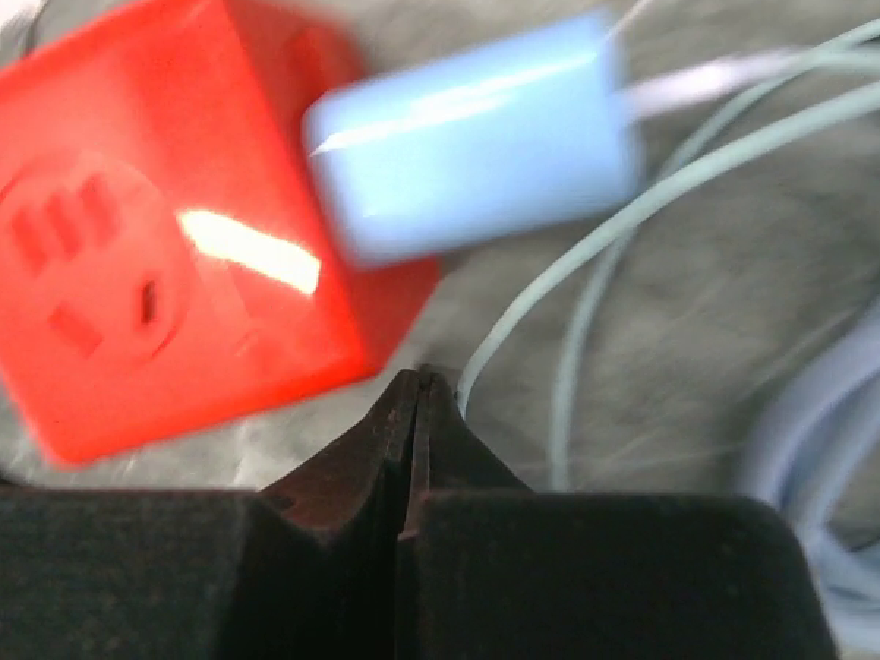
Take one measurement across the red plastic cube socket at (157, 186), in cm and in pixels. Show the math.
Actual size ≈ 5.6 cm
Edge pixels: (77, 32), (272, 406)
Size in pixels = √((272 − 77)² + (406 − 32)²) = 422 px
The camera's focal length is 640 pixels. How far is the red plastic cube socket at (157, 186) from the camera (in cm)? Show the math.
Distance = focal length × actual size ÷ size in pixels = 640 × 5.6 ÷ 422 = 8.5 cm
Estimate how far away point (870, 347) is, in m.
0.109
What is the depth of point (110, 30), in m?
0.080
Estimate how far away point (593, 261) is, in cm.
13.8
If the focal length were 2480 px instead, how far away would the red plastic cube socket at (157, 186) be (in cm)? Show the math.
Distance = focal length × actual size ÷ size in pixels = 2480 × 5.6 ÷ 422 = 32.9 cm
